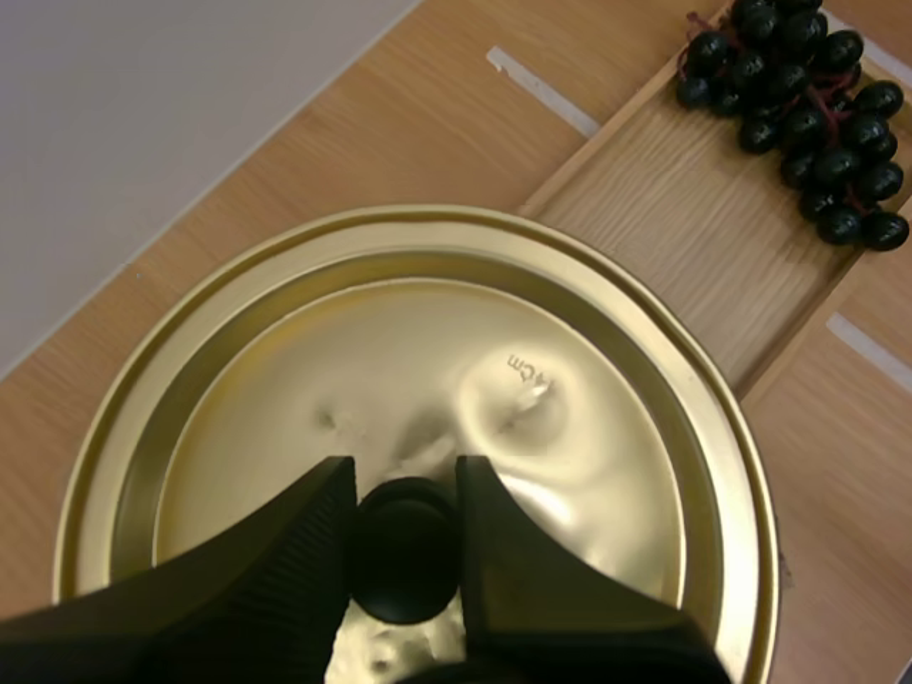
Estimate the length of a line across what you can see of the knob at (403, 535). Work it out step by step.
Real size ≈ 2.9 cm
Edges: (403, 479), (403, 624)
Size in the image = 624 − 479 = 145 px
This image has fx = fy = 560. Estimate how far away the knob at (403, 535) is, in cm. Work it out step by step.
Distance = focal length × real size / size in the image = 560 × 2.9 / 145 = 11.2 cm
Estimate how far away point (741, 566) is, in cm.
12.8
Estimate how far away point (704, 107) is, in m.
0.33
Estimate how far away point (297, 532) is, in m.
0.09
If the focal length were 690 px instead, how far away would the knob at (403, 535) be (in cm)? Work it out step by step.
Distance = focal length × real size / size in the image = 690 × 2.9 / 145 = 13.8 cm
